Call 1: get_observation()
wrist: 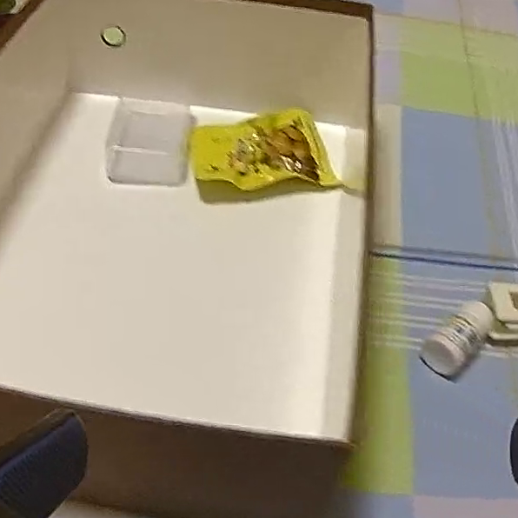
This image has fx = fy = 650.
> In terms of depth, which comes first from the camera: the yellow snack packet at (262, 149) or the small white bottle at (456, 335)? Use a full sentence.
Depth-wise, of the yellow snack packet at (262, 149) and the small white bottle at (456, 335), the nearer is the small white bottle.
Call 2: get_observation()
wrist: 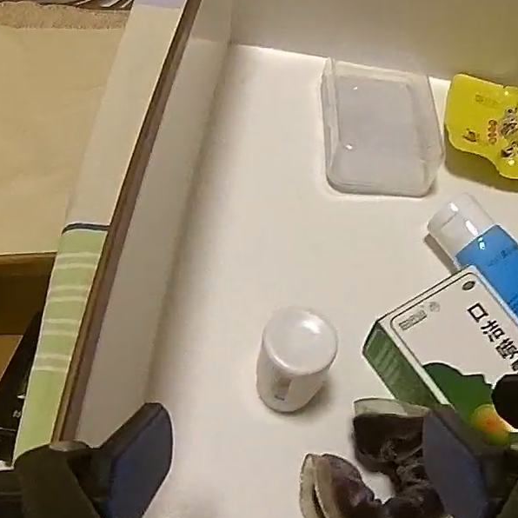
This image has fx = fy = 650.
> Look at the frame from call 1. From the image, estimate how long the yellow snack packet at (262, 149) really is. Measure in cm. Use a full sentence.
Tip to tip, the yellow snack packet at (262, 149) measures about 10.2 centimeters.
